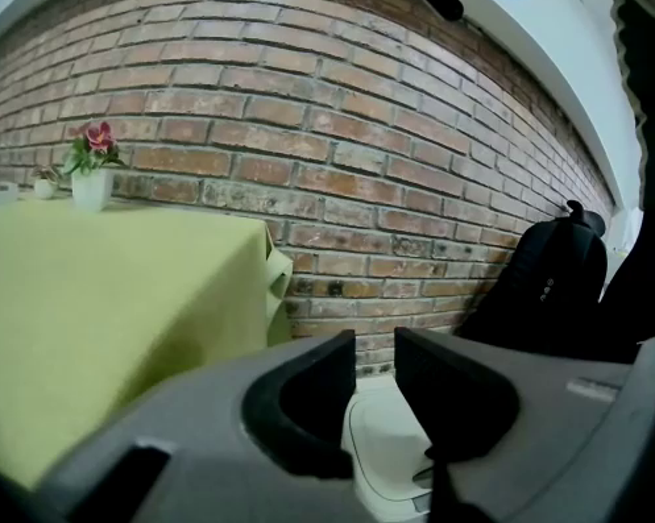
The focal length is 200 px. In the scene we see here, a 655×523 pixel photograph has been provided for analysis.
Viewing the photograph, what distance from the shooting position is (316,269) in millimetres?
442

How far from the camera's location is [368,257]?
451 mm

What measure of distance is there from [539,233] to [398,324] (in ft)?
1.773

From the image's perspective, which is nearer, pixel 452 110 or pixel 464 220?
pixel 452 110

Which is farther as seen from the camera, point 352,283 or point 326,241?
point 352,283

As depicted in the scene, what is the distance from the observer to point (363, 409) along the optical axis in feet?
1.246

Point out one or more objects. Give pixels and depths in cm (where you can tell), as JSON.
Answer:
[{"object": "bin", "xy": [390, 453]}, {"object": "black backpack", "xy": [539, 283], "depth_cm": 40.5}, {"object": "small flower vase", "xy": [96, 175]}]

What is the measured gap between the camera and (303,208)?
1.293ft

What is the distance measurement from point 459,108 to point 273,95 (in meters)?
0.453

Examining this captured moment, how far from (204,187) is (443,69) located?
62.4cm

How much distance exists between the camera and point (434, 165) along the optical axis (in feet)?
1.297

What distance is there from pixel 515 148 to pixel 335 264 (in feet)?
2.262

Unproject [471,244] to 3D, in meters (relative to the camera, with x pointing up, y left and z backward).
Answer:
(0.042, -0.419, -0.489)

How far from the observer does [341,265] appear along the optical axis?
447mm

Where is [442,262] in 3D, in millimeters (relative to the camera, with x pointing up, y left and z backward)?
(-10, -312, -490)

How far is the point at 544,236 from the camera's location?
1.277 feet

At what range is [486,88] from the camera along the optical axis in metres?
0.327
